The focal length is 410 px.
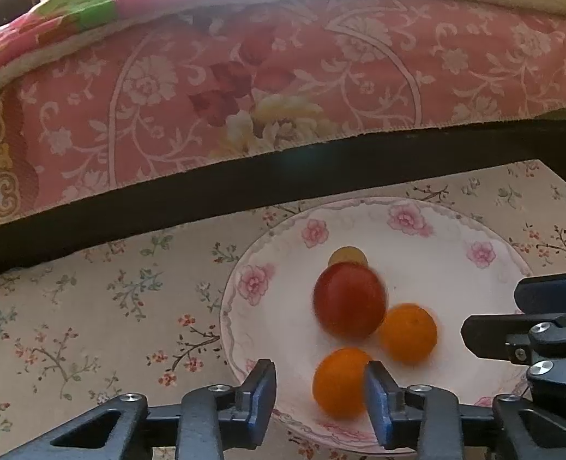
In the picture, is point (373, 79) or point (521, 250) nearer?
point (521, 250)

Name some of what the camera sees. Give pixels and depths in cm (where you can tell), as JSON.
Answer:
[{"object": "red apple", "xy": [349, 300], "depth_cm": 20.6}, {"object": "small yellowish fruit", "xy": [348, 253]}]

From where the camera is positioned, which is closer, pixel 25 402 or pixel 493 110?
pixel 25 402

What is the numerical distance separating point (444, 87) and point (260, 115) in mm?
151

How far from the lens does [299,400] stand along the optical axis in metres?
0.187

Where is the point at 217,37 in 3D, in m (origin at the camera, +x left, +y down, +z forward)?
(0.051, -0.145, 0.281)

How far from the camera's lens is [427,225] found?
26.9 cm

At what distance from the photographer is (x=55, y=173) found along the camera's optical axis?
298 millimetres

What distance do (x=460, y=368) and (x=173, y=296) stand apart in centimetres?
19.3

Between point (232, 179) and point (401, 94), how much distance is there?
0.151 metres

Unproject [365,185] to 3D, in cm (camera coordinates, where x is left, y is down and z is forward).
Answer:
(-6.9, -3.9, 34.1)

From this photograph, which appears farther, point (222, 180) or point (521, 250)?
point (222, 180)

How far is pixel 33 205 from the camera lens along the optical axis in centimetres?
29.6

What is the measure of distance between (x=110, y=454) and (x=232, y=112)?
268mm

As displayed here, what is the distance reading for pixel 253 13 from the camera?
0.279 metres

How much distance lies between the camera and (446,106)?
1.018 feet

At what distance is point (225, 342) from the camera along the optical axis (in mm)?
199

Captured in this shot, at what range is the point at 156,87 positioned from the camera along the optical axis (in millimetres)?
287
